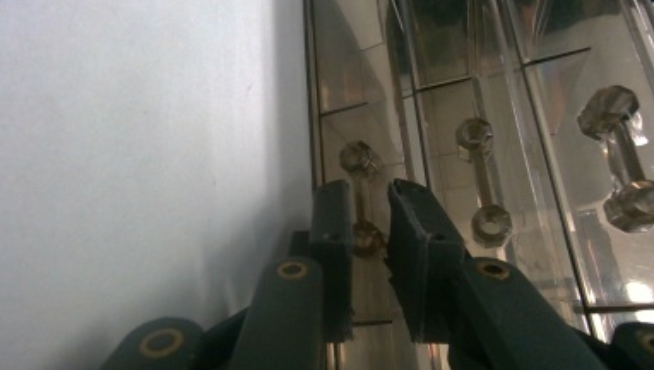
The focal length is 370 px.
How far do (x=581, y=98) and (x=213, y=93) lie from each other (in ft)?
0.317

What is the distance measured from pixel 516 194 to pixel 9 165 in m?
0.106

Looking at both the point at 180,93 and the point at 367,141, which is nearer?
the point at 180,93

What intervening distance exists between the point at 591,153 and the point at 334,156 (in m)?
0.072

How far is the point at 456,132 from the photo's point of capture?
0.341 feet

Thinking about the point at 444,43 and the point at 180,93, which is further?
the point at 444,43

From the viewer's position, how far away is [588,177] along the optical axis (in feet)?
0.309

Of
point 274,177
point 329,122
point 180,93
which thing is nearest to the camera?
point 180,93

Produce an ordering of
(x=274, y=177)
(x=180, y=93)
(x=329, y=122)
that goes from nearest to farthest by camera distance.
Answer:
(x=180, y=93)
(x=274, y=177)
(x=329, y=122)

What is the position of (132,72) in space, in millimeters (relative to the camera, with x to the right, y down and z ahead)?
(-33, -19, 63)

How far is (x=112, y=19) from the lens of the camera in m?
0.061

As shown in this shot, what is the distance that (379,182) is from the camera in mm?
115

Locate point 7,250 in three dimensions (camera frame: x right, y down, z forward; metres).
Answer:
(-0.036, 0.007, 0.042)

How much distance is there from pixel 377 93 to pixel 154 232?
0.088 metres

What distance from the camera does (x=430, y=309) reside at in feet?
0.226

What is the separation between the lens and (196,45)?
81mm

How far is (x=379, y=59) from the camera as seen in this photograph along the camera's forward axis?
5.12 inches

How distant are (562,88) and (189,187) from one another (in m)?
0.102

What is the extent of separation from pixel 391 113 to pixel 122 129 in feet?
0.274

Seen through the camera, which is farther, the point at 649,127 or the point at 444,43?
the point at 444,43

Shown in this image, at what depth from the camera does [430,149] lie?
113 mm

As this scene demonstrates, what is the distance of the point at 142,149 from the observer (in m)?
0.062

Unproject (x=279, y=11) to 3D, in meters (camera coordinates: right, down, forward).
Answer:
(-0.016, -0.059, 0.127)
